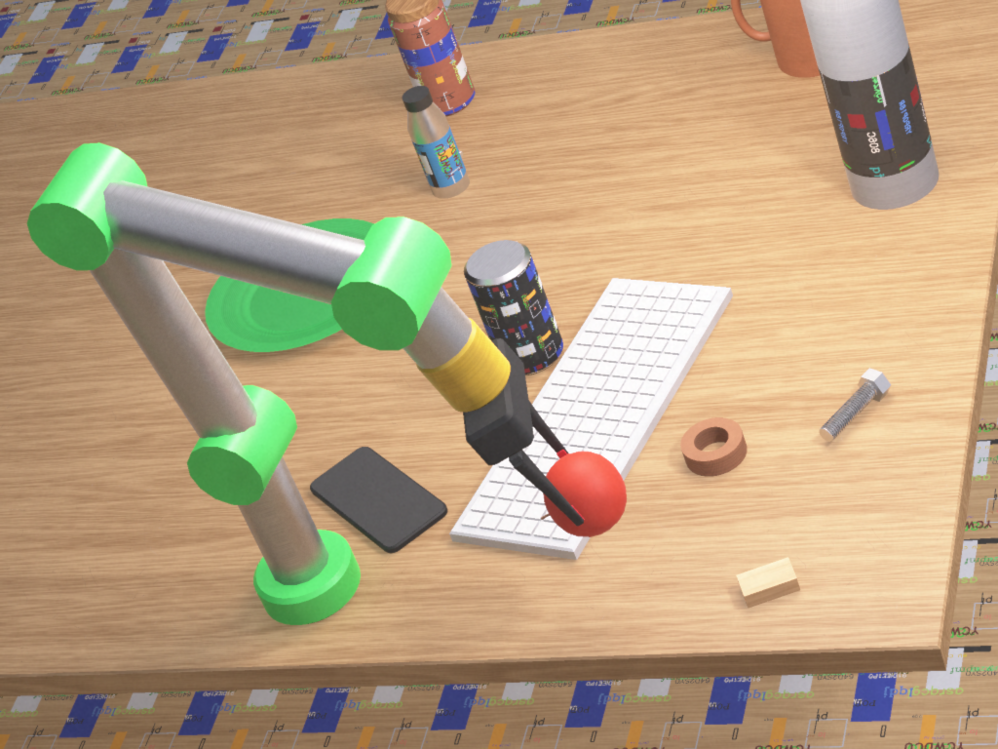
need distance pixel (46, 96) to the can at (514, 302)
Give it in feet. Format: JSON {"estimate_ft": 7.6}
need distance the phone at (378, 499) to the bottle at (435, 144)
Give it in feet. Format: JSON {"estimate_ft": 1.6}
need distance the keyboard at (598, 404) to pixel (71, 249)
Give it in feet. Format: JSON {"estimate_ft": 1.8}
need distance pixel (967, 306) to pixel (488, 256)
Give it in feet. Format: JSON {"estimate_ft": 1.5}
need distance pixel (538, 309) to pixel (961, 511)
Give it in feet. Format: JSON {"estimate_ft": 1.6}
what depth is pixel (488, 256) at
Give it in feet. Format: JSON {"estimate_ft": 7.9}
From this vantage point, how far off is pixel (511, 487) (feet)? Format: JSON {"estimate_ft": 7.6}
